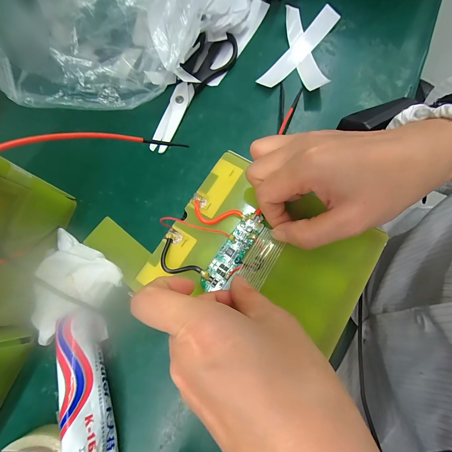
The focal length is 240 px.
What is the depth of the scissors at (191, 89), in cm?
29.6
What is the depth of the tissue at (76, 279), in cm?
23.7
